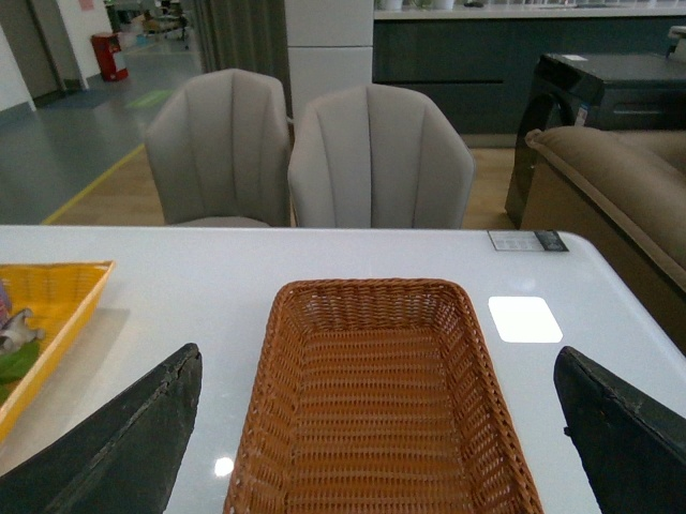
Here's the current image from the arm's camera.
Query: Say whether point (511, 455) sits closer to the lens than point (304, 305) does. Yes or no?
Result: Yes.
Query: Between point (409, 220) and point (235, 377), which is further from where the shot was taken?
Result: point (409, 220)
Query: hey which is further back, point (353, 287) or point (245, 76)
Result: point (245, 76)
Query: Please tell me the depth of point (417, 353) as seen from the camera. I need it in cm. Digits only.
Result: 52.8
